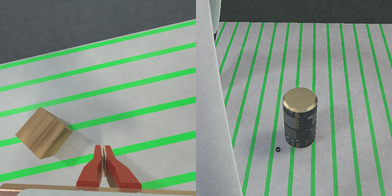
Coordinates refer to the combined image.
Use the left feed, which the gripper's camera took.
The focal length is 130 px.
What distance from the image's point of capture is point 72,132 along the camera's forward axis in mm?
179

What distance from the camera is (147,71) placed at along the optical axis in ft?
0.676

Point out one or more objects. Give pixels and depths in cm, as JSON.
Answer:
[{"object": "cube", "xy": [43, 134], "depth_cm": 14.0}]

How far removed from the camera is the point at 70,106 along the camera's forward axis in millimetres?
191

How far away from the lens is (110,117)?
0.184 metres

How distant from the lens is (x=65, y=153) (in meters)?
0.170

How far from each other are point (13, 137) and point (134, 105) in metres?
0.178

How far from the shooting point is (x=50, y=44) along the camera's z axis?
1.225 meters

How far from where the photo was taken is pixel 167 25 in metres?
0.234

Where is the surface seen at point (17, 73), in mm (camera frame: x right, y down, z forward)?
(-137, -40, 213)

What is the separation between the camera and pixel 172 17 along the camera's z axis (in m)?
1.271

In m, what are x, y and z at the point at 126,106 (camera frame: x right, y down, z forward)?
(0.040, 0.013, 0.188)

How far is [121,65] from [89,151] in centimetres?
13.9
